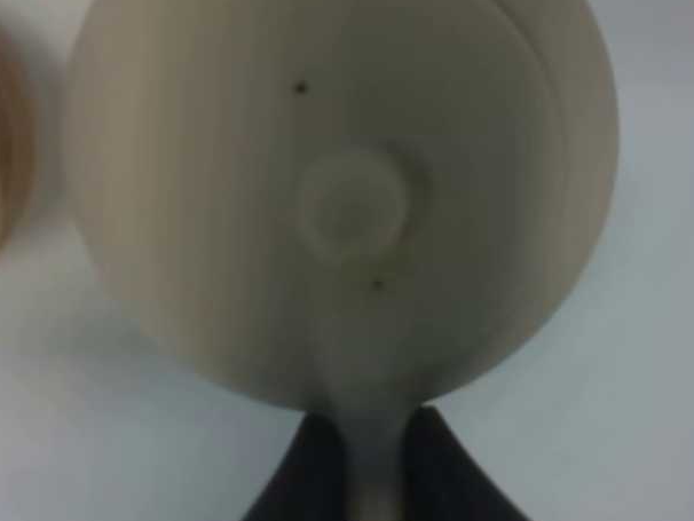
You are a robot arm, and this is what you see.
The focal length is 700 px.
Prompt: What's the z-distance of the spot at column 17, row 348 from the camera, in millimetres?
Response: 179 mm

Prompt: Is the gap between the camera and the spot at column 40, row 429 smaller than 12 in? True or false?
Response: true

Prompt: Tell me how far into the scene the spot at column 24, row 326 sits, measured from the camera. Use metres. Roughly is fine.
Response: 0.18 m

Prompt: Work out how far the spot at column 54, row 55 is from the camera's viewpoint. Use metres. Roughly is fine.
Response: 0.16 m

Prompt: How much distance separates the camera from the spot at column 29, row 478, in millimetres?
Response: 193 mm

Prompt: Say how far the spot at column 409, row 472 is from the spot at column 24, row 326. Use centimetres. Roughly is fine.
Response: 12 cm

